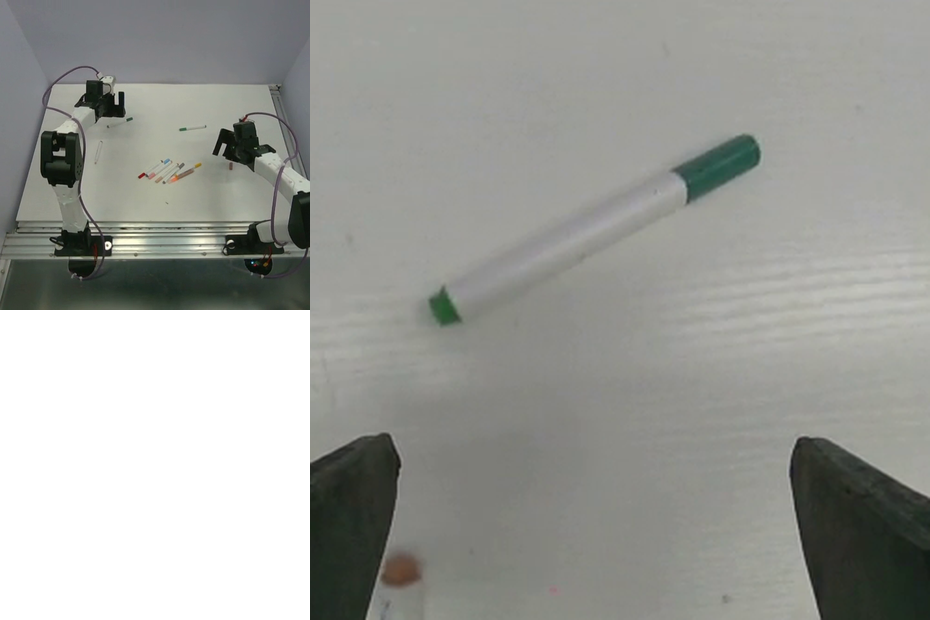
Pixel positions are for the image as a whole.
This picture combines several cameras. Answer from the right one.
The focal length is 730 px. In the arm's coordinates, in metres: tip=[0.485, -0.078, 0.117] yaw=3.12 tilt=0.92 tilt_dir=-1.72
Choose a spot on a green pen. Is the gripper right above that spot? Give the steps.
Green pen: pixel (571, 247)
Spot straight below the gripper: (557, 423)
Error right in the image ≈ 0.005 m
Error up in the image ≈ 0.058 m
Image right, in the arm's axes = (cos(yaw), sin(yaw)) = (cos(3.12), sin(3.12)) = (-1.000, 0.022)
Image up, in the arm's axes = (-sin(yaw), cos(yaw)) = (-0.022, -1.000)
Move = error right · image right + error up · image up = 0.005 · (-1.000, 0.022) + 0.058 · (-0.022, -1.000) = (-0.006, -0.058) m
Target = tip + move = (0.485, -0.078) + (-0.006, -0.058) = (0.479, -0.136) m
Distance to move = √((-0.006)² + (-0.058)²) = 0.058 m
Lined up (within 0.02 m)? 0.058 ≥ 0.02, so no
